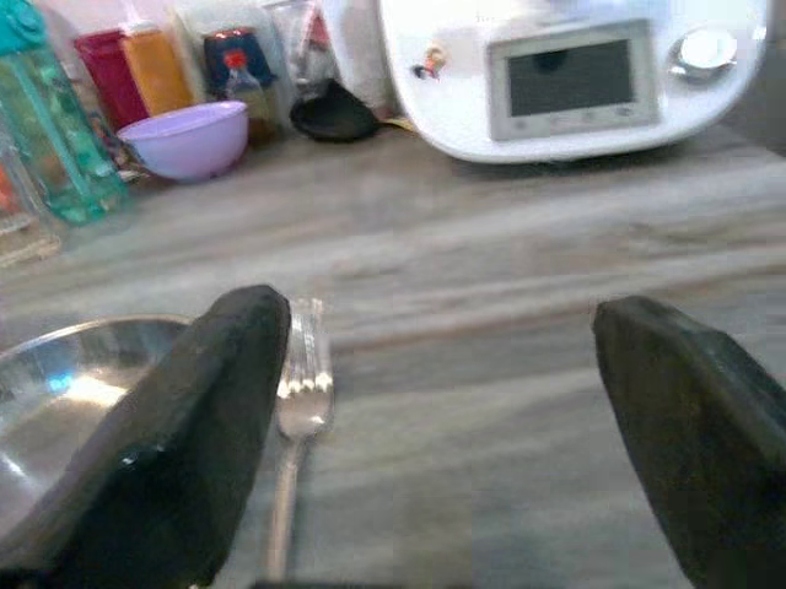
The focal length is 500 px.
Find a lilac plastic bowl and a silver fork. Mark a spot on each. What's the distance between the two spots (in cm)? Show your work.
Lilac plastic bowl: pixel (189, 144), depth ≈ 51.0 cm
Silver fork: pixel (303, 404), depth ≈ 20.8 cm
Gap in the image plane ≈ 25.9 cm
Depth gap = 51.0 − 20.8 = 30.2 cm
Total distance = √(gap in the image plane² + depth gap²) = √(25.9² + 30.2²) = 39.8 cm
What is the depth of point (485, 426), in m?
0.182
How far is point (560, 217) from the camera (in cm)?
31.8
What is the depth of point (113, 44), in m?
0.585
